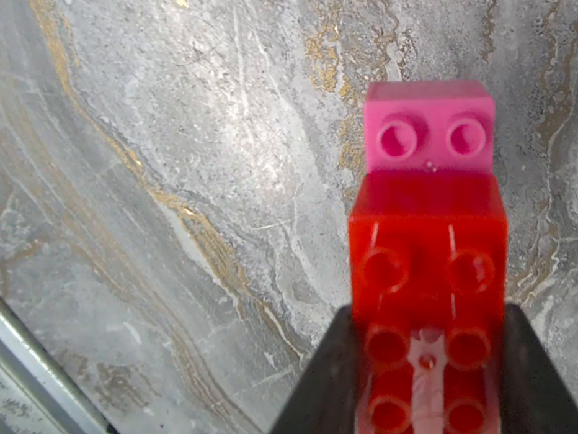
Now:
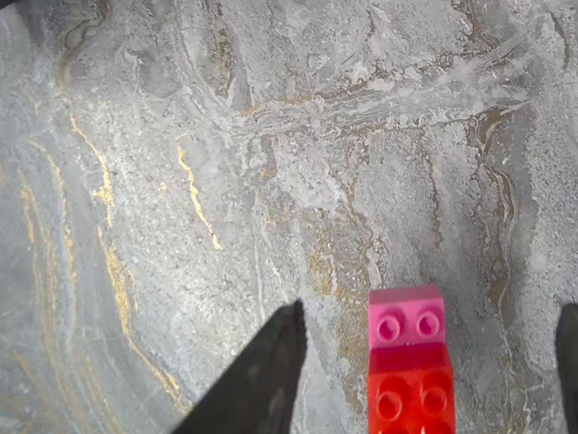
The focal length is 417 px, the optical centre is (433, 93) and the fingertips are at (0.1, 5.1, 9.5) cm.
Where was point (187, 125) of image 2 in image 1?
out of view
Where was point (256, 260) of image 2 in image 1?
[235, 30]
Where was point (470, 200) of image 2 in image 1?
[542, 3]
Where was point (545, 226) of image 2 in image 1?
out of view
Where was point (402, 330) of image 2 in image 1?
[421, 142]
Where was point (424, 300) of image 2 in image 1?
[462, 100]
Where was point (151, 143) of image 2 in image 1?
out of view
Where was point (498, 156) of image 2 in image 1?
out of view
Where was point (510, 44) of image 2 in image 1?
out of view
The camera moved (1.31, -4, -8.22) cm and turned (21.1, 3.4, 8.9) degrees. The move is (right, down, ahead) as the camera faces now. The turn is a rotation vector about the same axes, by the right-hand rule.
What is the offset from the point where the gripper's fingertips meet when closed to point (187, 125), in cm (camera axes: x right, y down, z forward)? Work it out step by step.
Match in image 1: out of view, so can't triangulate
Estimated depth ≈ 25.5 cm
Right of the camera ≈ -15.0 cm
Down from the camera ≈ 1.8 cm
From the fingertips = (right, down, depth) − fingertips = (-15.0, 1.8, 25.5) − (0.1, 5.1, 9.5) = (-15.1, -3.3, 16.0) cm
Between the fingers? no
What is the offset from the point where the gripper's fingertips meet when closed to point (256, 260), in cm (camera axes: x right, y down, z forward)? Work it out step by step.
Match in image 1: (235, 30)
Lens distortion: small
Without the rotation = (235, 30) rotated by (-21.1, -3.4, -8.9) degrees = (202, 221)
Disparity in x = 202 − 256 = -54 px
Pixels from centre = 202 − 433 = -231 px
Depth = (focal length × move right − pixels from centre × move ahead) / disparity = (417 × 1.31 − (-231) × (-8.22)) / (-54) = (546.27 − 1898.82) / (-54) = -1352.55 / (-54) = 25.0 cm
Right of the camera ≈ -10.6 cm
Down from the camera ≈ 9.3 cm
From the fingertips = (right, down, depth) − fingertips = (-10.6, 9.3, 25.0) − (0.1, 5.1, 9.5) = (-10.7, 4.2, 15.5) cm
Between the fingers? no
